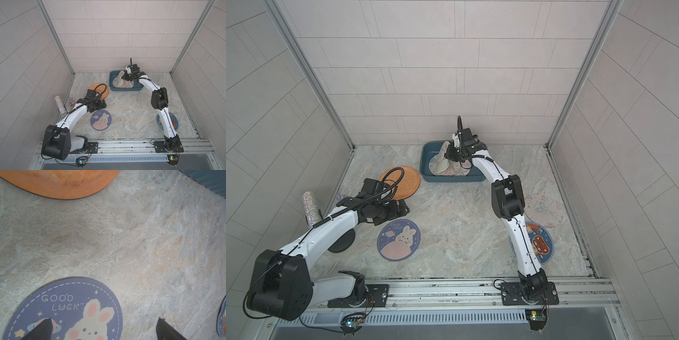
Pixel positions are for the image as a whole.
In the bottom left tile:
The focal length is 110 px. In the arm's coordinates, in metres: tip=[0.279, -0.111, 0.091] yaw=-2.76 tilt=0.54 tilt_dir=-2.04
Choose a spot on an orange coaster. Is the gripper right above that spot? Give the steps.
Orange coaster: at (53, 172)
Where the gripper would land: (84, 287)
Gap right in the image: about -0.034 m
Gap up in the image: about 0.138 m
Image right, in the arm's axes = (cos(yaw), sin(yaw)) = (cos(-2.76), sin(-2.76)) = (-0.928, -0.372)
Image up, in the arm's axes = (-sin(yaw), cos(yaw)) = (0.372, -0.928)
Move = gap right * image right + gap up * image up = -0.034 * (-0.928, -0.372) + 0.138 * (0.372, -0.928) = (0.083, -0.115) m
Target = tip + move = (0.279, -0.111) + (0.083, -0.115) = (0.362, -0.226) m
Length of the move = sqrt(0.083^2 + (-0.115)^2) = 0.142 m
Lined up (within 0.02 m)? 0.142 >= 0.02, so no
